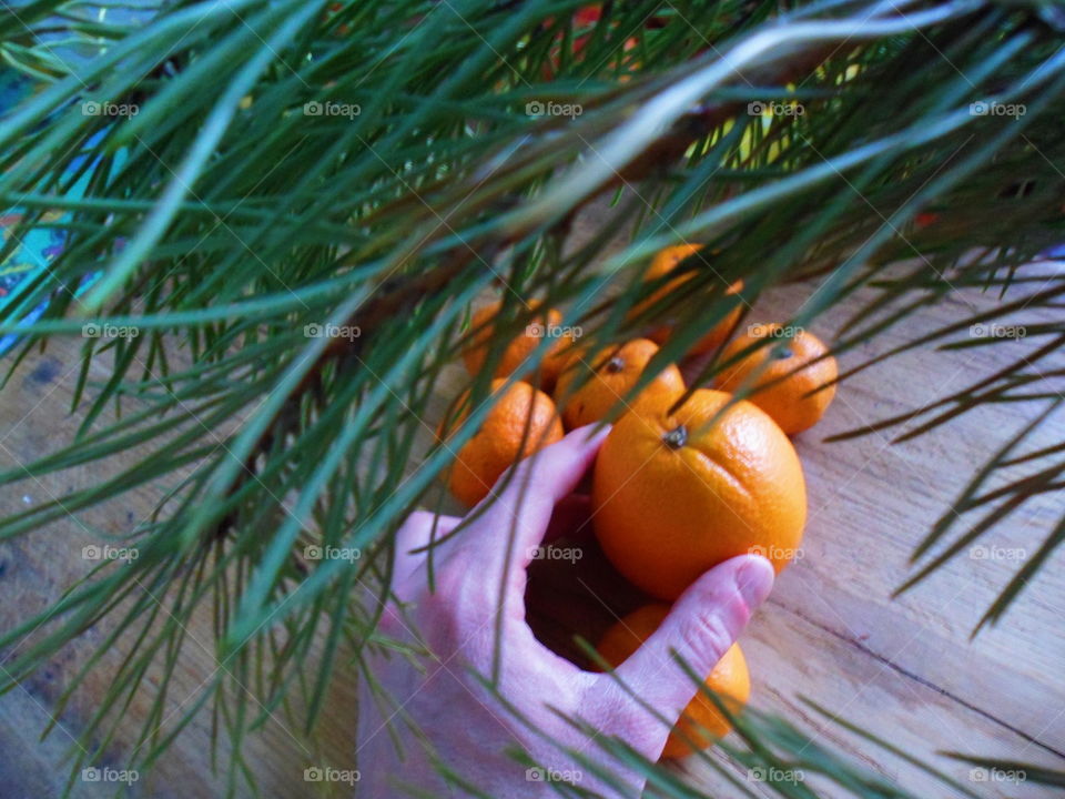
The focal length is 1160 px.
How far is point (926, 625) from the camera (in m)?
0.432
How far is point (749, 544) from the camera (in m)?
0.419
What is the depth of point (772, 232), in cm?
22.9
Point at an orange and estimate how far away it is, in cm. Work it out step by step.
Position in the image: (696, 491)
Edges: (591, 517), (800, 466)
Apparent size = sqrt((800 - 591)**2 + (517 - 466)**2) = 215 px
True size ~ 7.8 cm
Distance from the camera = focal length * true size / apparent size = 1160 * 7.8 / 215 = 42.1 cm
